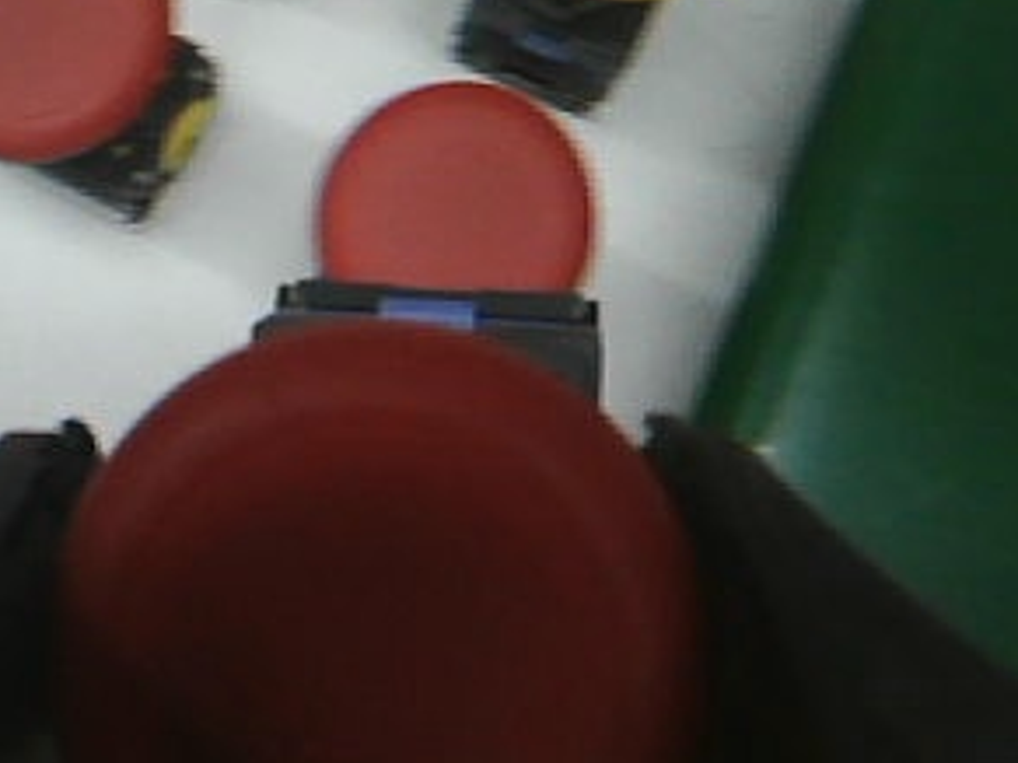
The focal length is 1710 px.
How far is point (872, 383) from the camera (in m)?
0.23
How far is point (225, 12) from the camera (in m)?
0.31
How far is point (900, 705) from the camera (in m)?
0.08
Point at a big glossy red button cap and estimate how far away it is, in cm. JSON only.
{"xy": [383, 701], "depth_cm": 9.8}
